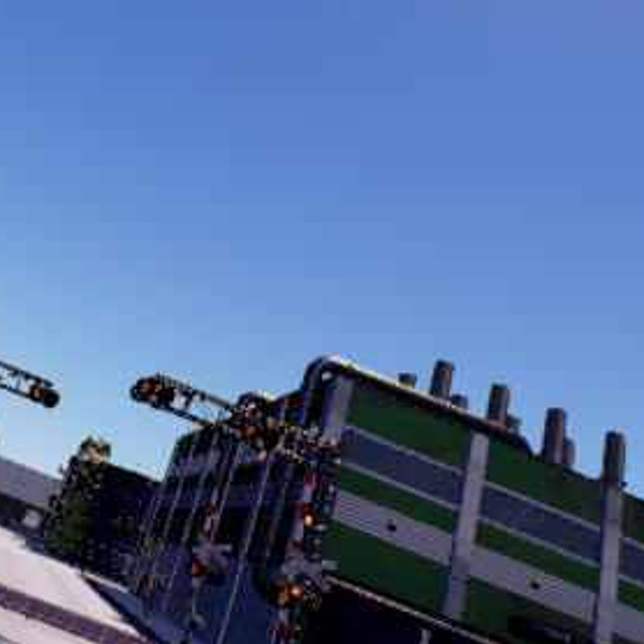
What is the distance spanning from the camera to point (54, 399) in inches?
1342

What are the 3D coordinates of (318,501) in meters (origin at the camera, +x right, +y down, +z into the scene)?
(-0.50, 6.32, 29.05)

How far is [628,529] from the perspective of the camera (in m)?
46.8

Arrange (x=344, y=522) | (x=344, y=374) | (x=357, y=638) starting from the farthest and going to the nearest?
(x=344, y=374), (x=344, y=522), (x=357, y=638)

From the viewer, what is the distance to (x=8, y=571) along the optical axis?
4378cm

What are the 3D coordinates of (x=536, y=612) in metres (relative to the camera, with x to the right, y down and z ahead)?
(9.87, 14.03, 43.42)

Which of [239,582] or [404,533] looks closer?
[404,533]

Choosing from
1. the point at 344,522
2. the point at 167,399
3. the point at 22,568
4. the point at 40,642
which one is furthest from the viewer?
the point at 22,568

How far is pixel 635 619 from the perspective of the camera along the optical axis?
45583 mm

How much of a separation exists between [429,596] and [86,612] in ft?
56.3

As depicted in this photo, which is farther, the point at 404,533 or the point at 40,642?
the point at 404,533

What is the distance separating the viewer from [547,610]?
43720 mm

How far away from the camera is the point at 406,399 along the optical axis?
4437 centimetres

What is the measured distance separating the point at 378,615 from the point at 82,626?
1266 cm

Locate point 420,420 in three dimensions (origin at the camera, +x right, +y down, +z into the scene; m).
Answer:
(4.69, 4.92, 43.46)

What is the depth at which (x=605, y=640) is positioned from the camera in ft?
146

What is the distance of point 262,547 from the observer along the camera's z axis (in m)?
39.3

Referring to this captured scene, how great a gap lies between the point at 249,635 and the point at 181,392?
1862 centimetres

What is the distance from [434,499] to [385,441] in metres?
3.68

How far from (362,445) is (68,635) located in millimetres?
19567

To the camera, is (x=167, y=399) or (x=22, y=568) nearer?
(x=167, y=399)

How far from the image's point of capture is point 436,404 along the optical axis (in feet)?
147

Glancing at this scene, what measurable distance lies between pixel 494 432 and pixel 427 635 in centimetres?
1134
